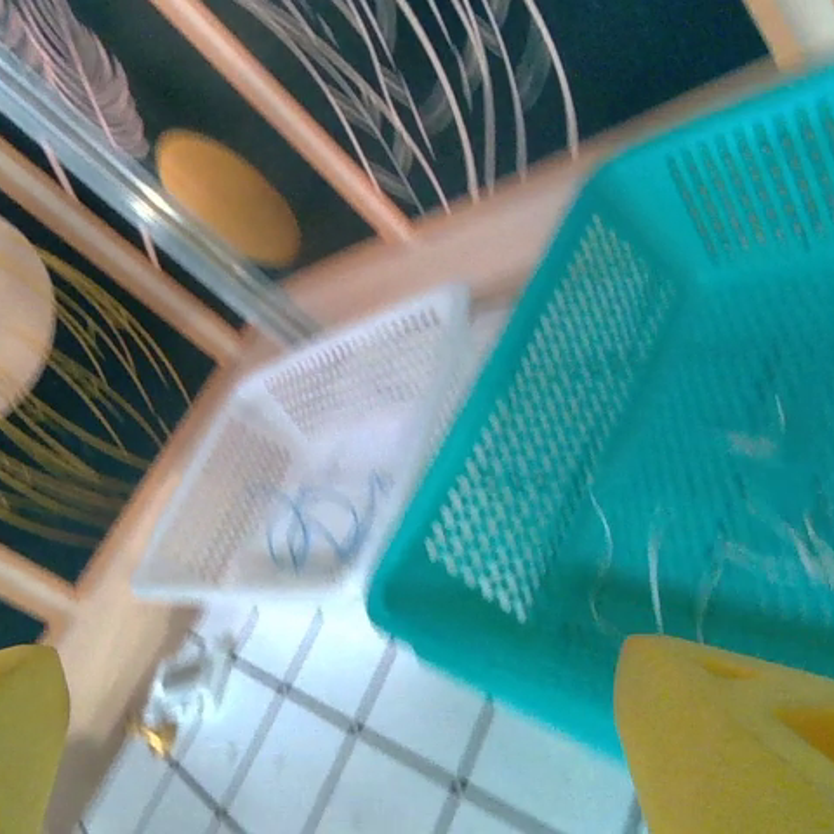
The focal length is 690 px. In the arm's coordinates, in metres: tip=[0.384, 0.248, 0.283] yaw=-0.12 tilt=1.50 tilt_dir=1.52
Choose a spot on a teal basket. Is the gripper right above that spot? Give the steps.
Teal basket: at (655, 464)
Where the gripper would land: below the picture
Error right in the picture ≈ 0.030 m
Error up in the picture ≈ 0.271 m
Picture right, in the arm's axes = (cos(yaw), sin(yaw)) = (cos(-0.12), sin(-0.12)) = (0.993, -0.120)
Picture up, in the arm's axes = (-sin(yaw), cos(yaw)) = (0.120, 0.993)
Move = error right * picture right + error up * picture up = 0.030 * (0.993, -0.120) + 0.271 * (0.120, 0.993) = (0.062, 0.266) m
New position = tip + move = (0.384, 0.248) + (0.062, 0.266) = (0.446, 0.514) m
Distance to move = sqrt(0.062^2 + 0.266^2) = 0.273 m
Lined up (within 0.02 m)? 0.273 >= 0.02, so no
